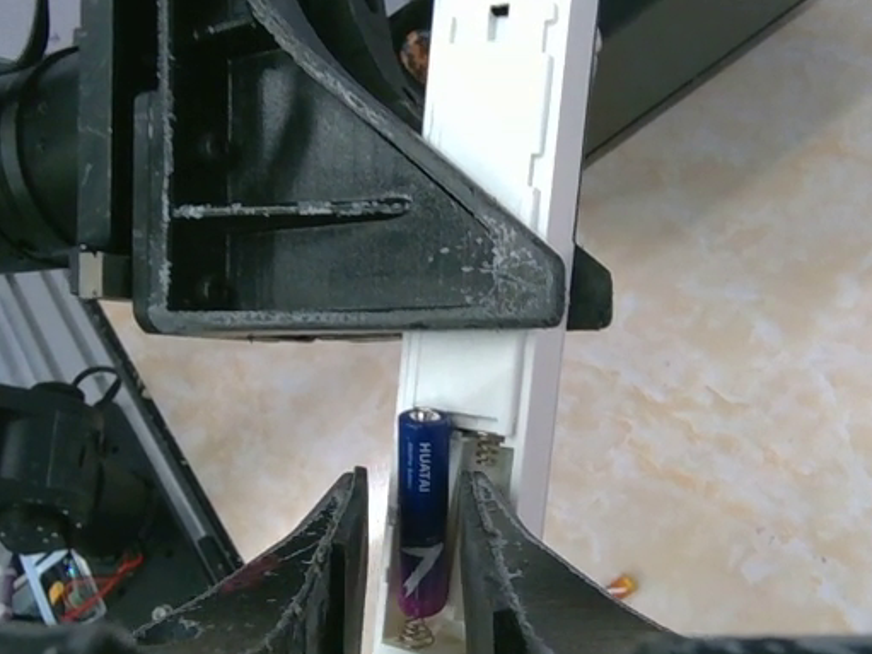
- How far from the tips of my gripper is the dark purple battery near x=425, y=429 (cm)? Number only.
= 1.3
